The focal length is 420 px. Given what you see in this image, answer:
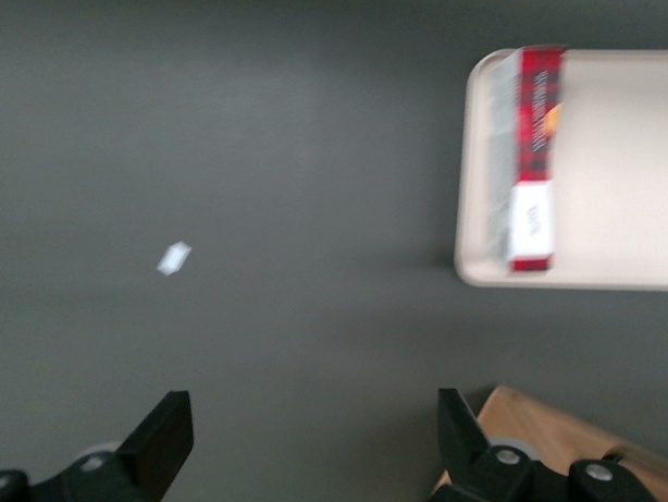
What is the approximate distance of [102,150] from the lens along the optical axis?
517mm

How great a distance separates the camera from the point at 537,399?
21.72 inches

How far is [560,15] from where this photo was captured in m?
0.462

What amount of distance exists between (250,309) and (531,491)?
0.477 meters

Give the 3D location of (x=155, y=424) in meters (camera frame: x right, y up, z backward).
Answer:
(-0.053, -0.051, -0.125)

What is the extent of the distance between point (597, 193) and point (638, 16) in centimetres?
19.2

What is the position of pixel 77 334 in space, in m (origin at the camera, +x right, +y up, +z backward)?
(-0.342, -0.112, -0.565)

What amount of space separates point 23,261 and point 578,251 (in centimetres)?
70.1

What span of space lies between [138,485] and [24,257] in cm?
55.8

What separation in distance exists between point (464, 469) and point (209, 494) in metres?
0.616

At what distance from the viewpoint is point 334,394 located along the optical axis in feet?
1.849

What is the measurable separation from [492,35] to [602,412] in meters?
0.498

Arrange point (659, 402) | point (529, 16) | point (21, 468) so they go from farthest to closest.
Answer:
point (21, 468) > point (659, 402) > point (529, 16)

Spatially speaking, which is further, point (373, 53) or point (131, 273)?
point (131, 273)

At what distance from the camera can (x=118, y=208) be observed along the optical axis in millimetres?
530

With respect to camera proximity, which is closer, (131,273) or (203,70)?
(203,70)

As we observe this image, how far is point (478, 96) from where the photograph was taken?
481 millimetres

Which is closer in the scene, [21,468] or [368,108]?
[368,108]

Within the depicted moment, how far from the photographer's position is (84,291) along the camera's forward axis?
21.77 inches

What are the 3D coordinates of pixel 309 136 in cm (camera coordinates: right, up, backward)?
(-2.9, 13.5, -50.1)

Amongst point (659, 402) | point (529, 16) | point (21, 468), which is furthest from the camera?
point (21, 468)

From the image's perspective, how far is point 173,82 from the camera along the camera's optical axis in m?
0.498

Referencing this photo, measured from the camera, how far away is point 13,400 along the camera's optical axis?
589 millimetres
